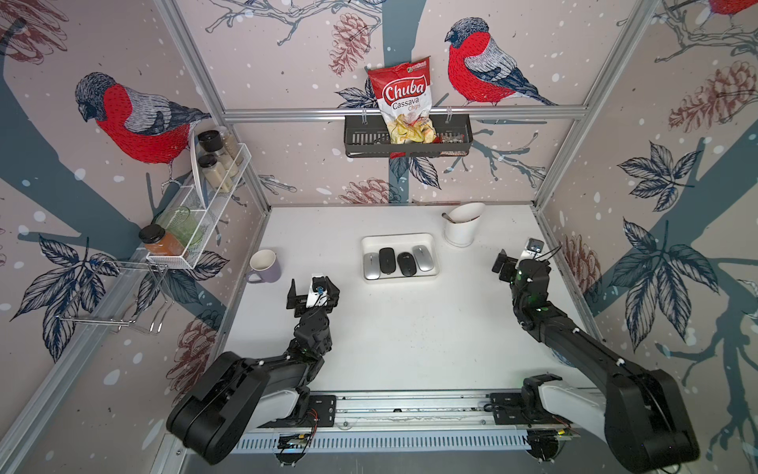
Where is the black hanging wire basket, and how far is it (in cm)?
(366, 136), 95.0 cm
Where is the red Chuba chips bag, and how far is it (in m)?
(409, 120), 0.867 m
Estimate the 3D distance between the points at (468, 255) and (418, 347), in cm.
40.0
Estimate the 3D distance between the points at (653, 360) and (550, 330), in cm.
41.3
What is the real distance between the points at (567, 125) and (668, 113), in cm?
34.9
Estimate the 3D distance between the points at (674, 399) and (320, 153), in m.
1.086
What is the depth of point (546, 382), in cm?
64.8
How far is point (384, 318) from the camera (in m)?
0.903
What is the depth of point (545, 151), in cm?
111.4
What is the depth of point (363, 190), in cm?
122.7
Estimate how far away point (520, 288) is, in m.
0.676
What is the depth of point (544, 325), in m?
0.598
